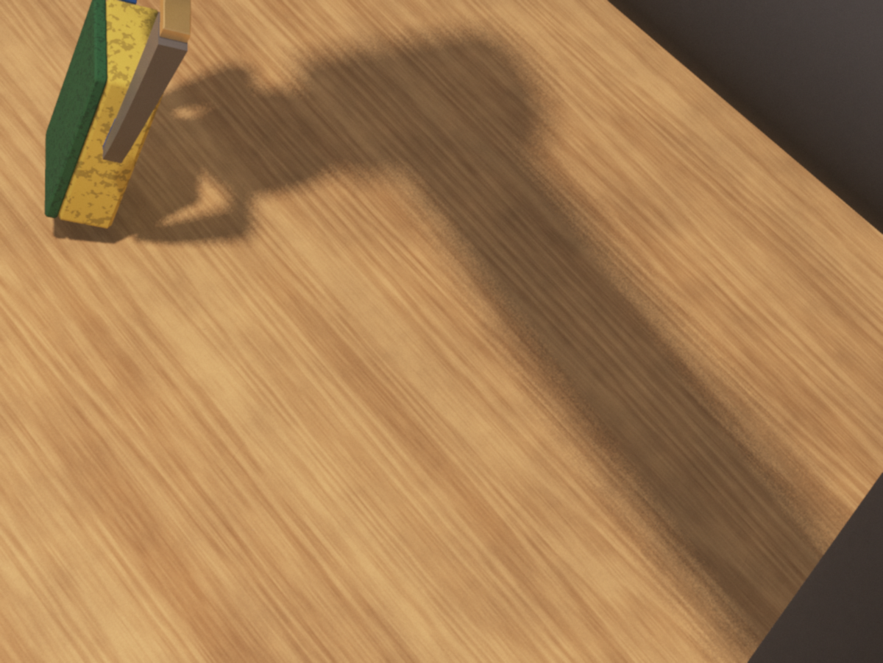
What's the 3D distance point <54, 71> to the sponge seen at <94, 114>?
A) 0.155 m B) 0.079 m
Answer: A
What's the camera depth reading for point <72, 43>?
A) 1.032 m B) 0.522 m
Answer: A
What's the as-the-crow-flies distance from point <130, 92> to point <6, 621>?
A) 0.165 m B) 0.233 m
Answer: B
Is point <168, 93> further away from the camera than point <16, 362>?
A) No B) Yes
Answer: B
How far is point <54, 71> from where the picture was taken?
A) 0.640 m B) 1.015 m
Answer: B
